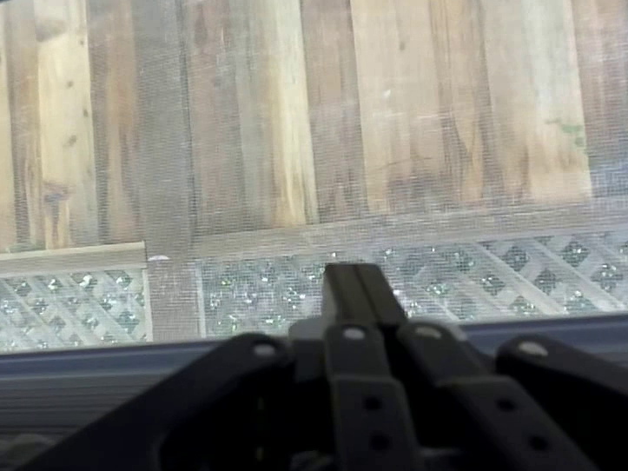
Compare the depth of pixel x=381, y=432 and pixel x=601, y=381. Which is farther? Pixel x=601, y=381
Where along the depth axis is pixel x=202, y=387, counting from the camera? 10.6 cm
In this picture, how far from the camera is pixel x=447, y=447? 10.6 cm
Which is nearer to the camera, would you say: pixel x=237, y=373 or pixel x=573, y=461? Pixel x=573, y=461
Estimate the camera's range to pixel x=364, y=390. 10.3 cm
